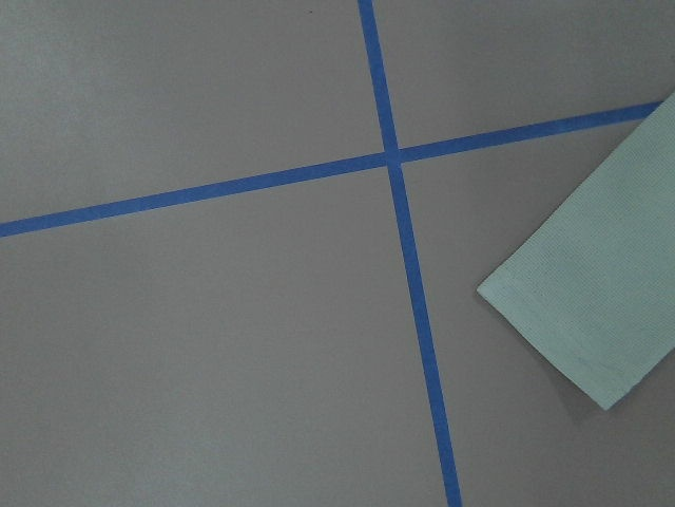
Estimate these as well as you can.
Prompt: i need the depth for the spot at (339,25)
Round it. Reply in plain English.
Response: About 35 centimetres.

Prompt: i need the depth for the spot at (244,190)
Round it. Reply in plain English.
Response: About 35 centimetres.

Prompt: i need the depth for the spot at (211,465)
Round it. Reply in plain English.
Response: About 35 centimetres.

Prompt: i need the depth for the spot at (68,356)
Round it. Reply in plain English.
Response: About 36 centimetres.

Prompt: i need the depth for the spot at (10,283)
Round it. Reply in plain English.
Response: About 36 centimetres.

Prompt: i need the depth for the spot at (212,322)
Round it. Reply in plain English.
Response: About 35 centimetres.

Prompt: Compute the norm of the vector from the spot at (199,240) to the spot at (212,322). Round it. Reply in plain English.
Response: approx 6 centimetres

